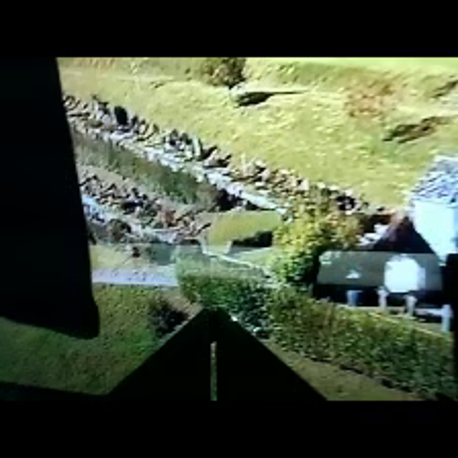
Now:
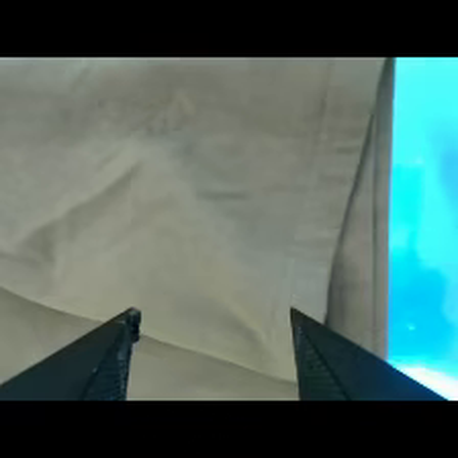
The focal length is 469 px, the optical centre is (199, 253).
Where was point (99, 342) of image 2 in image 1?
on the gripper
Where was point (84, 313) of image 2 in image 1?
out of view
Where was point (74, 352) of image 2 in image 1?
on the gripper
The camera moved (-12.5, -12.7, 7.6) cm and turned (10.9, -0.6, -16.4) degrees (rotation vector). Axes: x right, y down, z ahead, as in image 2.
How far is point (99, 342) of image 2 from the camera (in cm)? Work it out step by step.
In image 1: it moves with the camera, so can't triangulate
Depth ~ 13.0 cm
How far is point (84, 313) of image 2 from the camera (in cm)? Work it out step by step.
In image 1: out of view, so can't triangulate
Depth ~ 27.9 cm
